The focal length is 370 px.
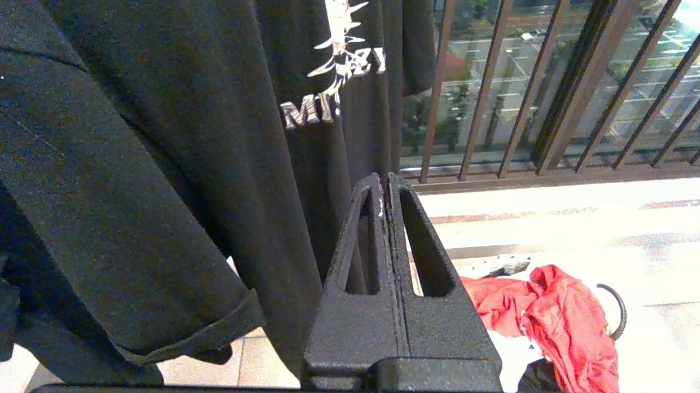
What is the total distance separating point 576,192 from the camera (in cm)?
119.1

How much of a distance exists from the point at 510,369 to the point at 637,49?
827mm

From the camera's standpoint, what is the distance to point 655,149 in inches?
46.41

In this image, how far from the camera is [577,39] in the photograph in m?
0.91

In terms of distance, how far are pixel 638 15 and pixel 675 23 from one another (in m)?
0.10

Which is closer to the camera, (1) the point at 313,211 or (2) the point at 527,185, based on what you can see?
(1) the point at 313,211

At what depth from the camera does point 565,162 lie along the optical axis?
1.20 m

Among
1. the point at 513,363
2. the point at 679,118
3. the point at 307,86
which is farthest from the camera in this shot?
the point at 679,118

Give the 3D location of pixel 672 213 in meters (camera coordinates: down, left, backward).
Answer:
(0.057, -1.074, -1.244)

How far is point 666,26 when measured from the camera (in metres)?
0.88

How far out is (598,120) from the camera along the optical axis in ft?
3.55

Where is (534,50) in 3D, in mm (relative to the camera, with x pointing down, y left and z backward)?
(-354, -445, -905)

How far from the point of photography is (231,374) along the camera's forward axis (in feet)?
3.60

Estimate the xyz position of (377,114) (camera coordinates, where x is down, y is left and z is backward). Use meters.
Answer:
(-0.093, -0.030, -0.423)

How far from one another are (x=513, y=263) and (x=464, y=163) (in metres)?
0.34

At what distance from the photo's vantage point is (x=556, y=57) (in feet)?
3.06

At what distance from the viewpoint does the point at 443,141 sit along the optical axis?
110.3 centimetres

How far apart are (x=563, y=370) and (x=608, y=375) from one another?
9.1 centimetres

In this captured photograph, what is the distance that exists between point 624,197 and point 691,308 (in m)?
0.43

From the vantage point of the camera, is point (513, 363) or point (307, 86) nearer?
point (307, 86)

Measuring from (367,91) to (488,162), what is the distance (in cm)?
89.3

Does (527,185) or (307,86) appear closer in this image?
(307,86)

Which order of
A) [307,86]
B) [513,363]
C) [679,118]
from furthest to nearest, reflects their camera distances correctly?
[679,118] → [513,363] → [307,86]
